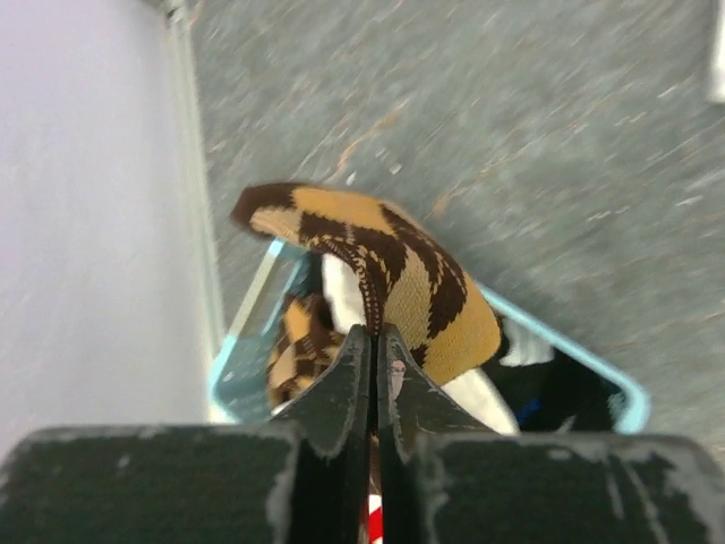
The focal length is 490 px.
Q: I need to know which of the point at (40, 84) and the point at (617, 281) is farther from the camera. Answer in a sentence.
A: That would be the point at (40, 84).
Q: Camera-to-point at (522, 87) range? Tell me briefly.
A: About 405 millimeters from the camera.
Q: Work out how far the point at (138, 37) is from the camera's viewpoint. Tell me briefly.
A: 634 millimeters.
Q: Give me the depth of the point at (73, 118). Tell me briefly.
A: Depth: 533 millimeters.
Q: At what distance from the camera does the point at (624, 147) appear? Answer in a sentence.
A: Its depth is about 366 millimeters.
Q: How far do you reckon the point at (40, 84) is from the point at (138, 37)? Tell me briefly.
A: Close to 173 millimeters.
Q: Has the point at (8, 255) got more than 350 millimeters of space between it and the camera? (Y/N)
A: Y.
